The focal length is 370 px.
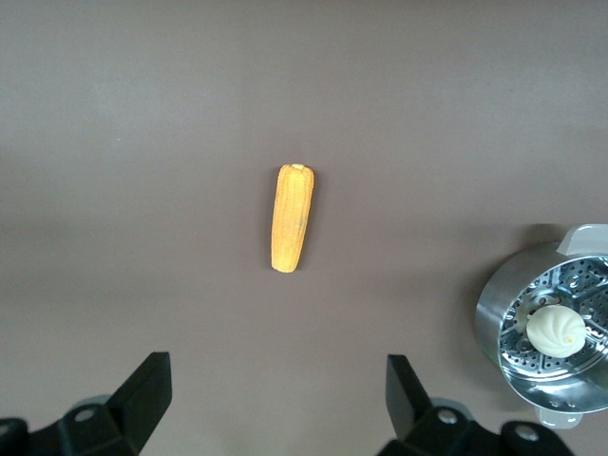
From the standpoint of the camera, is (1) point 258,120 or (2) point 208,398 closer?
(1) point 258,120

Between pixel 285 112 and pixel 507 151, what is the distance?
12.76 inches

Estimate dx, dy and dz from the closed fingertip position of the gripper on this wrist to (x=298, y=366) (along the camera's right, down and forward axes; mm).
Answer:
(-2, 166, 442)

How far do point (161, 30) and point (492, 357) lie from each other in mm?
661

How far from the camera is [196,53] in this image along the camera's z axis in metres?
0.502

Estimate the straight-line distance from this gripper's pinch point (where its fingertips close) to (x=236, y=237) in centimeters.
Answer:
40.9

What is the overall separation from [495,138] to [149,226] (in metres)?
0.525

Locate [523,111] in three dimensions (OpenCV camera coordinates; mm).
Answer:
(307, -166, 514)

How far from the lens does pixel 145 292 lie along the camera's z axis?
1.904 ft

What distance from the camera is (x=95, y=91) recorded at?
514 millimetres

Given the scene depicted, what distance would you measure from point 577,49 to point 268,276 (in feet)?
1.767

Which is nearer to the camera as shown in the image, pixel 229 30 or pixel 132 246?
pixel 229 30

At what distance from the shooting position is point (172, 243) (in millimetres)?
562

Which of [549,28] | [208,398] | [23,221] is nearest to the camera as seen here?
[549,28]

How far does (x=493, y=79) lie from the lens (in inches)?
19.89

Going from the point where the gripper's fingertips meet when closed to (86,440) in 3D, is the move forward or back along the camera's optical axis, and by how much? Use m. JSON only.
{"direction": "back", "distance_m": 0.069}

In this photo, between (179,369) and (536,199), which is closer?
(536,199)

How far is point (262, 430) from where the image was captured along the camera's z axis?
2.083 feet

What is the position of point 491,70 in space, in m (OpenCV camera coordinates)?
(0.255, -0.219, 0.503)

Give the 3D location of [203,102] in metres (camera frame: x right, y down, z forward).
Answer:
(-0.145, -0.179, 0.516)

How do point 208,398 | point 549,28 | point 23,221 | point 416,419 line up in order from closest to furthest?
1. point 416,419
2. point 549,28
3. point 23,221
4. point 208,398

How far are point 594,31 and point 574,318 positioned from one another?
0.402m

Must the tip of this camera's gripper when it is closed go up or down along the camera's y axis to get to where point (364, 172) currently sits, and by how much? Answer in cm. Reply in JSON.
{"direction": "up", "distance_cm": 14.3}

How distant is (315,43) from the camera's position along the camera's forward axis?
0.497 meters

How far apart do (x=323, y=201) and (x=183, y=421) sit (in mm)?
452

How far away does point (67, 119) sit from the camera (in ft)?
1.715

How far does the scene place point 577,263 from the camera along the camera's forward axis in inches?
21.89
